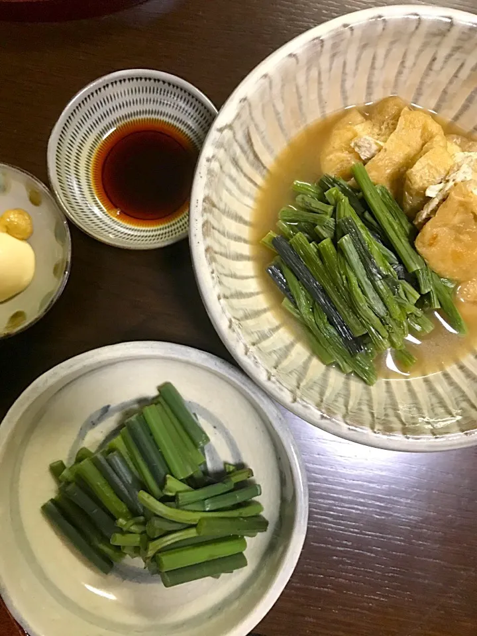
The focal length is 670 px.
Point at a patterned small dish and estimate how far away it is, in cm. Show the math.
Position in the image: (103, 122)
Opposite edges: (86, 232), (154, 70)
Apparent size = sqrt((154 - 86)**2 + (232 - 70)**2) = 176 px
True size ~ 9.6 cm
Distance from the camera = focal length * true size / apparent size = 670 * 9.6 / 176 = 36.5 cm
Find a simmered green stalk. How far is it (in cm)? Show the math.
Position in the image: (191, 514)
Opposite edges: (140, 501), (260, 513)
Apparent size = sqrt((260 - 140)**2 + (513 - 501)**2) = 121 px
True size ~ 6.4 cm
Distance from the camera = focal length * true size / apparent size = 670 * 6.4 / 121 = 35.4 cm
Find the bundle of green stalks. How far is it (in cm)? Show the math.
Position in the image: (157, 499)
Opposite edges: (52, 474), (266, 523)
Apparent size = sqrt((266 - 52)**2 + (523 - 474)**2) = 220 px
True size ~ 12.0 cm
Distance from the camera = focal length * true size / apparent size = 670 * 12.0 / 220 = 36.5 cm
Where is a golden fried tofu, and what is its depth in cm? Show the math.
Position in the image: (403, 148)
Opposite edges: (379, 183), (427, 113)
Apparent size = sqrt((427 - 379)**2 + (183 - 113)**2) = 85 px
True size ~ 4.4 cm
Distance from the camera = focal length * true size / apparent size = 670 * 4.4 / 85 = 34.7 cm
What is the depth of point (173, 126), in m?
0.387
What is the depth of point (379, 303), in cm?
34.2
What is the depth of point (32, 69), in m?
0.378
